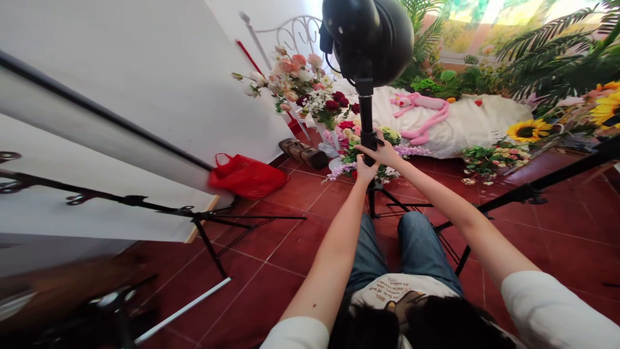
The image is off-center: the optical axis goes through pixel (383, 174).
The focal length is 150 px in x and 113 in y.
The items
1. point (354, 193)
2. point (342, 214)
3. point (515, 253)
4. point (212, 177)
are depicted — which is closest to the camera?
point (515, 253)

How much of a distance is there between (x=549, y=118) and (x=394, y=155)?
5.398 feet

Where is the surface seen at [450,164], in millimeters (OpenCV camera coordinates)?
(853, -166, 1978)

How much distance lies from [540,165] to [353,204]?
281.8 centimetres

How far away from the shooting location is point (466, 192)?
1.55 metres

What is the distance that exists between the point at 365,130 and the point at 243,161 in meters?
1.35

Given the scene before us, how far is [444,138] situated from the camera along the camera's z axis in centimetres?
142.8

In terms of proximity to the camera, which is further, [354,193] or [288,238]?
[288,238]

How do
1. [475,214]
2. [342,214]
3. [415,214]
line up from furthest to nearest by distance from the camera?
[415,214]
[342,214]
[475,214]

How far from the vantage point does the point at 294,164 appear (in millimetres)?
1793

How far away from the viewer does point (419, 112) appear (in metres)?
1.61

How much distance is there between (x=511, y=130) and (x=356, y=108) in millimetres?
1317

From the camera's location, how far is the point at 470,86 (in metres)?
1.84

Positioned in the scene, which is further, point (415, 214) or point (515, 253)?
point (415, 214)

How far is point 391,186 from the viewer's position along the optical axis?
1.59 m

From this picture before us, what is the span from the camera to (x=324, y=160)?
1.56 metres

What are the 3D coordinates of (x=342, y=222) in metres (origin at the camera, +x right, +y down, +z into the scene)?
(-0.080, 0.124, 0.302)

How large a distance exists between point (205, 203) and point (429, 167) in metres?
1.76

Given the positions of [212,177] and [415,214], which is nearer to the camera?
[415,214]

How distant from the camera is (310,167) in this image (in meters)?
1.68

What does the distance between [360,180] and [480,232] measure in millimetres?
308

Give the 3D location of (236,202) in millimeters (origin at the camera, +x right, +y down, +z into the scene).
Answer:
(-1293, 320, 1366)

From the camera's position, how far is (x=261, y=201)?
140.3 centimetres
